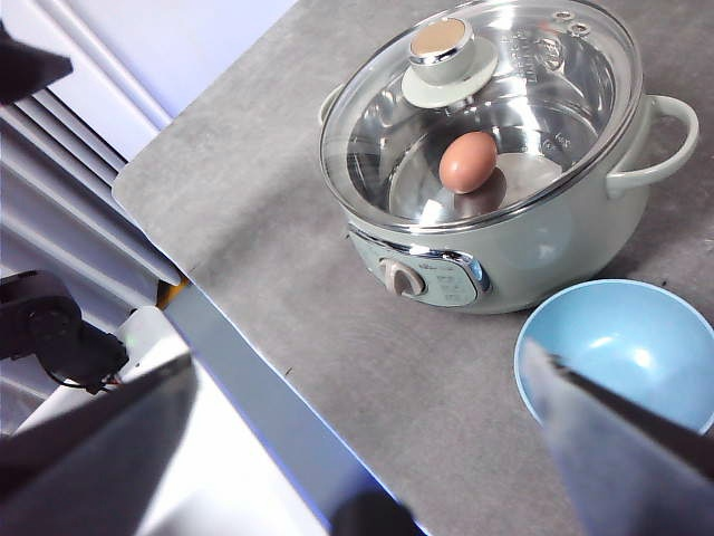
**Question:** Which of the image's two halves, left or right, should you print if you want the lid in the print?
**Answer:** right

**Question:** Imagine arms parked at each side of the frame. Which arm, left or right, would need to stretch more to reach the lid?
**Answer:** left

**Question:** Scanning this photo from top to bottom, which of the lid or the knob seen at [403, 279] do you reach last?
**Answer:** the knob

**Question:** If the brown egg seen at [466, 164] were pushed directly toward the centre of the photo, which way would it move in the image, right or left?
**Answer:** left

